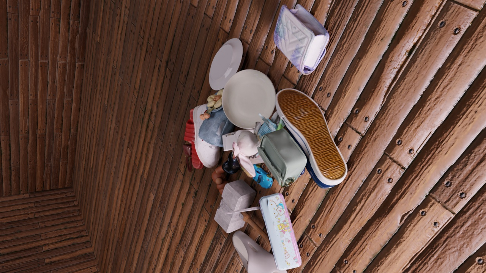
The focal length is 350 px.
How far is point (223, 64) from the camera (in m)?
1.174
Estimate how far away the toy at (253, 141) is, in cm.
100.7
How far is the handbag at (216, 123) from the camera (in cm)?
117.5
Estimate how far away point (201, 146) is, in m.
1.234
